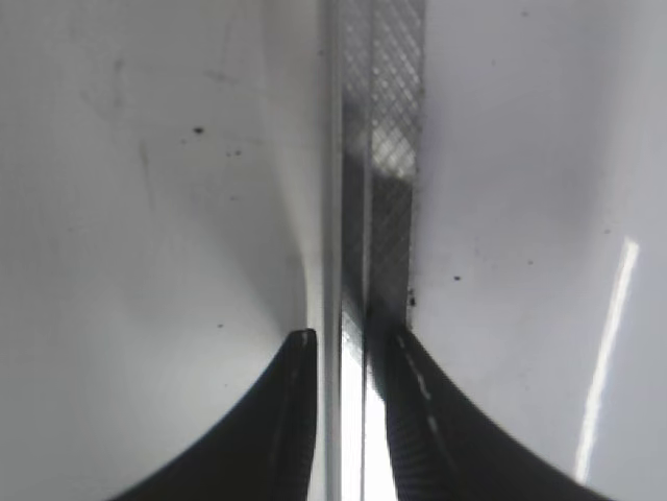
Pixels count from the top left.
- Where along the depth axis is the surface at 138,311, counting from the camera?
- 11.9 cm
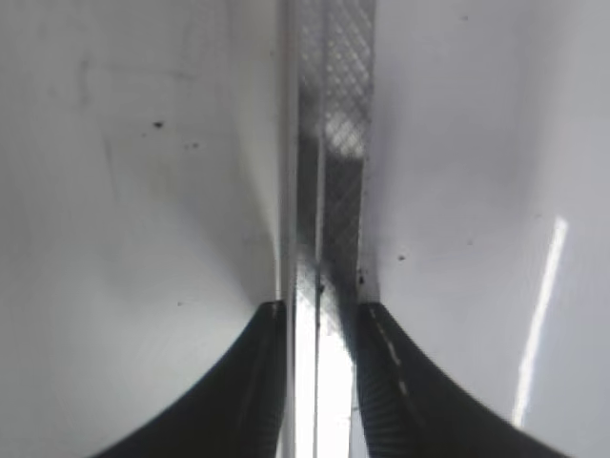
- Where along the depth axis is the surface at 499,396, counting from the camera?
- 14.3 cm
